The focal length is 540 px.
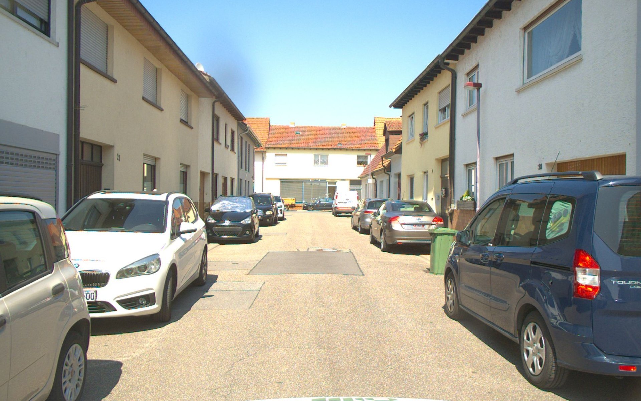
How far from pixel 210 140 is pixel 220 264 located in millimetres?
14336

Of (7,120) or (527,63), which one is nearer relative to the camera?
(7,120)

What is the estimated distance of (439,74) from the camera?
21052 millimetres

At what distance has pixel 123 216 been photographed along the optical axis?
8.31 m

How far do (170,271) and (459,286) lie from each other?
364cm

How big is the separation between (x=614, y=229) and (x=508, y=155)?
10354 mm

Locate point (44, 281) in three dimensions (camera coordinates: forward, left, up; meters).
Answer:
(3.45, 1.80, -0.52)

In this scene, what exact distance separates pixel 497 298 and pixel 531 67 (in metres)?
8.98

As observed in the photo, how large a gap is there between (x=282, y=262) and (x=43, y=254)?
28.9ft

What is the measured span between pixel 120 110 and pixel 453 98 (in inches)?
429

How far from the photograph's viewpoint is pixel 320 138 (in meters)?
61.1

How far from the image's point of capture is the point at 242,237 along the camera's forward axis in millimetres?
17567

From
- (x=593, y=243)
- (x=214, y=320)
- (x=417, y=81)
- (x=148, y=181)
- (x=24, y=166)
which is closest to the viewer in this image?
(x=593, y=243)

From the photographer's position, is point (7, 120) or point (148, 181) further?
point (148, 181)

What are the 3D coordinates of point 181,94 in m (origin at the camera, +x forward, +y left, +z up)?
(19.85, 5.32, 3.61)

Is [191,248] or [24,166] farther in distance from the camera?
[24,166]

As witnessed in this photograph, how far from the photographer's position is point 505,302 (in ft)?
17.4

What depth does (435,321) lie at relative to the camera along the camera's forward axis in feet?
22.3

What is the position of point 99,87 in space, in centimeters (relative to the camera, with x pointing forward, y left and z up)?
(1213, 508, 236)

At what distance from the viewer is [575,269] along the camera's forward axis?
4142 mm

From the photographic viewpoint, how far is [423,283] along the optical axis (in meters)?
9.81

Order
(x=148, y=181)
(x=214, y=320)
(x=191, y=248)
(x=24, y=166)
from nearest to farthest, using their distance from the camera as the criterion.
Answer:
1. (x=214, y=320)
2. (x=191, y=248)
3. (x=24, y=166)
4. (x=148, y=181)

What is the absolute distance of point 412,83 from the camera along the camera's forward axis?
23176mm
